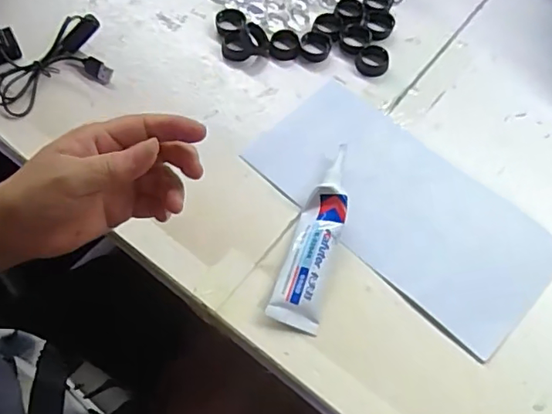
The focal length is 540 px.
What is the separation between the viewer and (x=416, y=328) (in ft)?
1.276

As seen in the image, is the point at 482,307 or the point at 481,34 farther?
the point at 481,34

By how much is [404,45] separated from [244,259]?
10.33 inches

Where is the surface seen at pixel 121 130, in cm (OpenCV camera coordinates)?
(-9.4, -4.7, 32.2)

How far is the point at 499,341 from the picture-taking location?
1.258 feet

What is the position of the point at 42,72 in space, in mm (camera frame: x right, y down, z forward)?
(-210, -121, 473)

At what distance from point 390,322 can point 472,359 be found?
58 millimetres

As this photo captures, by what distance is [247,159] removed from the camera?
447 mm

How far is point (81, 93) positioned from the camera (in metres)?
0.471

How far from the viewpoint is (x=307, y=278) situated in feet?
1.262

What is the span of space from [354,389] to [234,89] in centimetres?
26.9

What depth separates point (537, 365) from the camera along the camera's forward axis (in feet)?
1.234

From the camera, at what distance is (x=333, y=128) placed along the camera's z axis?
0.448 meters

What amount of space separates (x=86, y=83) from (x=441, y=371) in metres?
0.374

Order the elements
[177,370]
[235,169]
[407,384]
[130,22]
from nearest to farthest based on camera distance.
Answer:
[407,384], [235,169], [130,22], [177,370]

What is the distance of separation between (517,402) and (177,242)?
25.6 centimetres

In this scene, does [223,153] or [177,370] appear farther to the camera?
[177,370]

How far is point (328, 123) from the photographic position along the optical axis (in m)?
0.453

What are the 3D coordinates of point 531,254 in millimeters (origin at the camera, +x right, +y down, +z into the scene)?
(188, 35, 416)

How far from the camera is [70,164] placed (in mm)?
305

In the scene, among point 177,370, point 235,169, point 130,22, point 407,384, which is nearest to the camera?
point 407,384

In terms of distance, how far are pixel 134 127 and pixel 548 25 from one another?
0.425 meters

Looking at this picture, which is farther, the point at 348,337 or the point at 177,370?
the point at 177,370
